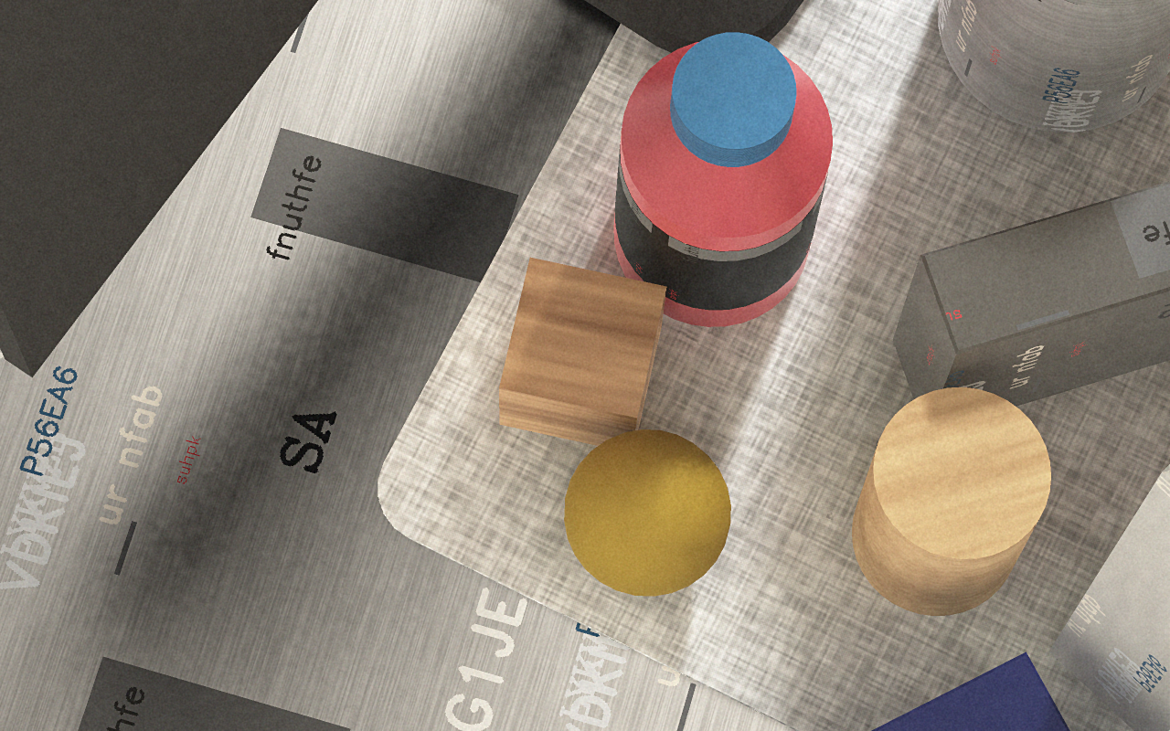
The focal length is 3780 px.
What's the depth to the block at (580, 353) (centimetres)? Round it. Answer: 96
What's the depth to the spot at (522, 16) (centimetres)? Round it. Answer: 103
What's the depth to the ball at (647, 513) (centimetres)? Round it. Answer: 94
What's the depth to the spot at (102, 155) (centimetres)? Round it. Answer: 84
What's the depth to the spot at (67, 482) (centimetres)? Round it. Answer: 99
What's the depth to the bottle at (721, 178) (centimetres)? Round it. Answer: 92
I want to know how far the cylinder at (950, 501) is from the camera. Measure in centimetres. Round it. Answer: 93
